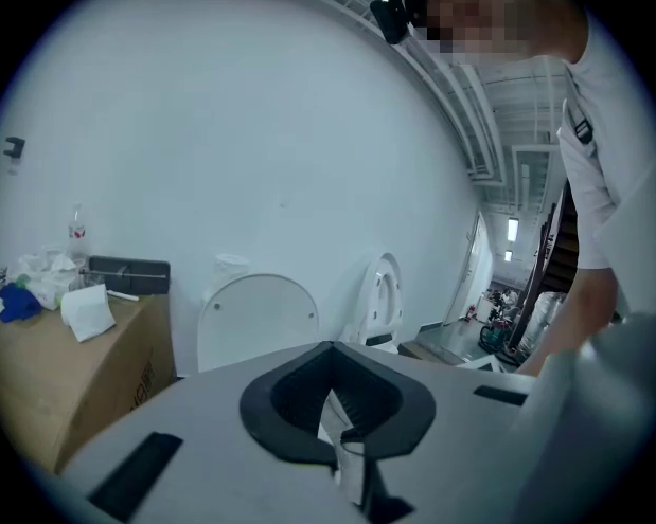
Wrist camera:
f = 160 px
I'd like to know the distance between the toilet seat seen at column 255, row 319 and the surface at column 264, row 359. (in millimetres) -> About 381 mm
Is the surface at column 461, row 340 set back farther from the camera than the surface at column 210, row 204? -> Yes
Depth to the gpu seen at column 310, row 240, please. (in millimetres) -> Not in frame
